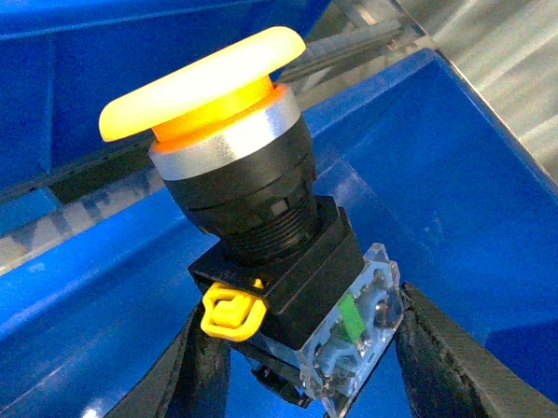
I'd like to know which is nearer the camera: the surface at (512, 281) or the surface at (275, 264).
Of the surface at (512, 281) and the surface at (275, 264), the shallower in depth is the surface at (275, 264).

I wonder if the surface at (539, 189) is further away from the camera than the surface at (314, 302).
Yes.

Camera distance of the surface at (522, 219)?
The z-distance from the camera to the surface at (522, 219) is 0.405 m.

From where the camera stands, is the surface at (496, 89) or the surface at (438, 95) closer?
Depth-wise, of the surface at (496, 89) and the surface at (438, 95), the nearer is the surface at (438, 95).

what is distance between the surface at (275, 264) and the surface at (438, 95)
Going straight from the surface at (275, 264) to the surface at (438, 95) covers 0.382 m.

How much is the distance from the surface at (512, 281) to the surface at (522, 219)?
Measured point to point, the surface at (512, 281) and the surface at (522, 219) are 0.088 m apart.

